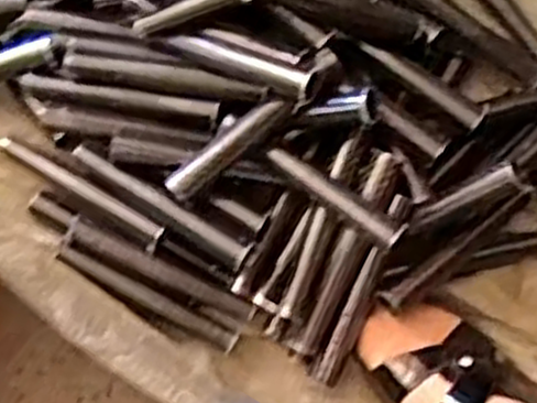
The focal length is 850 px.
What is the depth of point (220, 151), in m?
0.593
